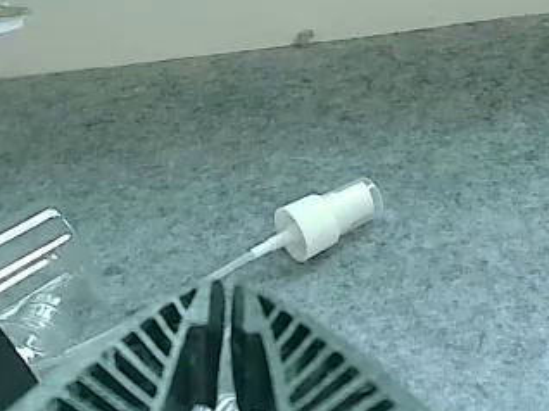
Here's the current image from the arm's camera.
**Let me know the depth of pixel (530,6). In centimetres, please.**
44.6

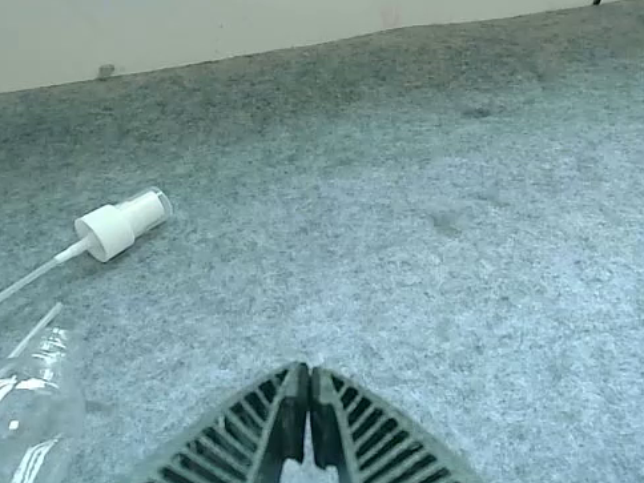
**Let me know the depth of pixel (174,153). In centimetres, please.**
35.3

